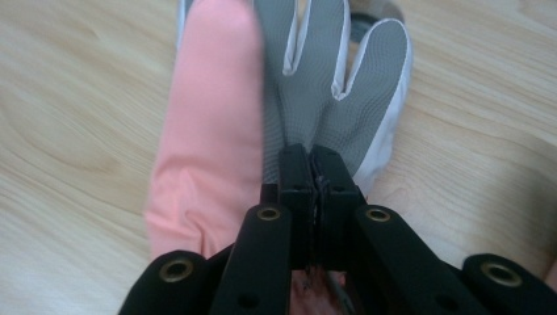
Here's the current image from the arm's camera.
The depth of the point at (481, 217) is 5 inches.
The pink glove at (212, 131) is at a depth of 5 inches.
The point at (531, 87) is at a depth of 7 inches.
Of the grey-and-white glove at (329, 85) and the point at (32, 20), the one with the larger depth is the point at (32, 20).
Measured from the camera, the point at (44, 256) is 5 inches away.
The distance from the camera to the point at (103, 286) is 5 inches.
